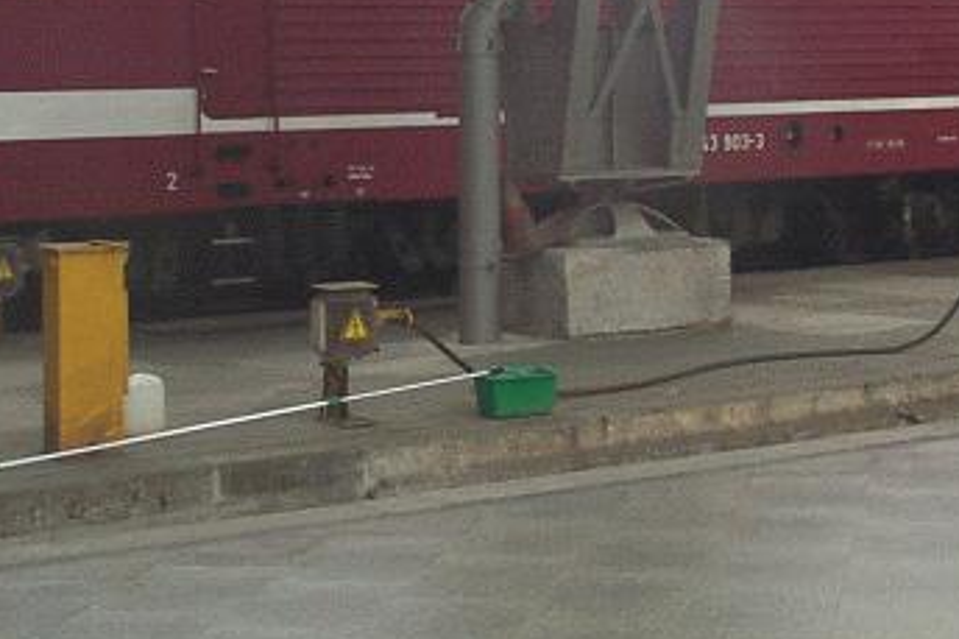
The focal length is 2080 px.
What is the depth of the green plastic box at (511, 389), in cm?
986.7
